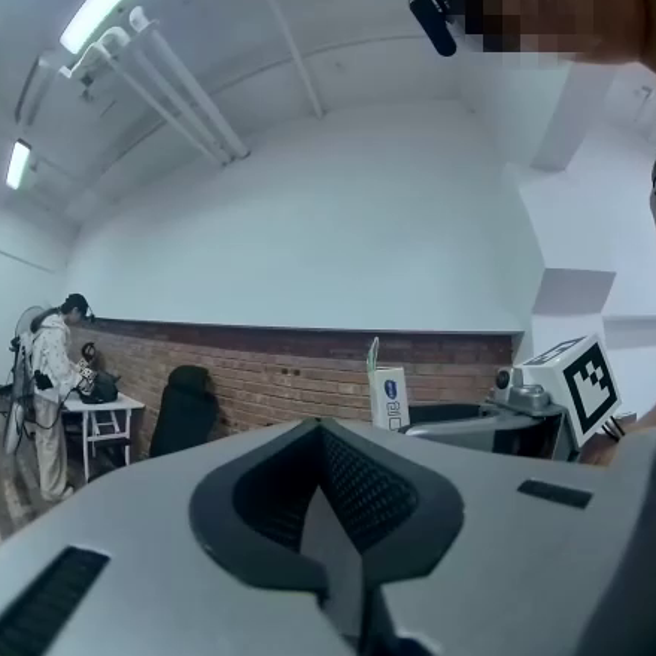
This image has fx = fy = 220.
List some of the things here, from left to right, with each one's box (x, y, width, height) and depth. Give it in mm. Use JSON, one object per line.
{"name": "black office chair", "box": [149, 365, 69, 93], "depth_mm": 1216}
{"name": "white carton", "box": [367, 338, 43, 93], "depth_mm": 156}

